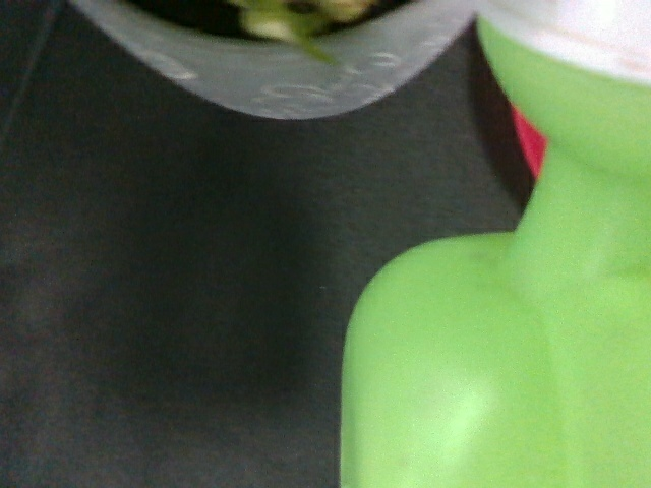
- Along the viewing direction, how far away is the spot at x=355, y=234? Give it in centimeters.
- 25.5 cm
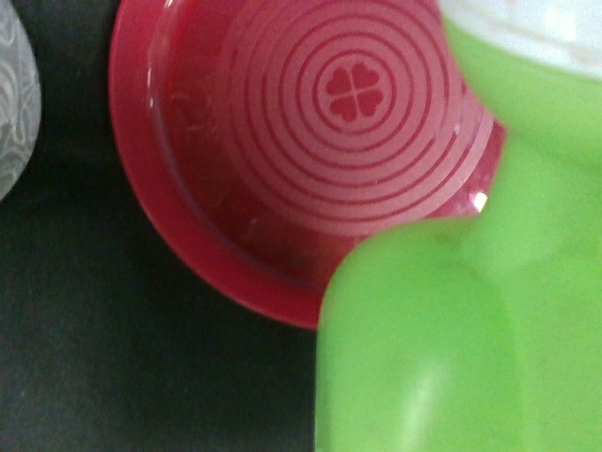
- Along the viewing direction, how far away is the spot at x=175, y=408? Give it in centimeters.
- 23.7 cm
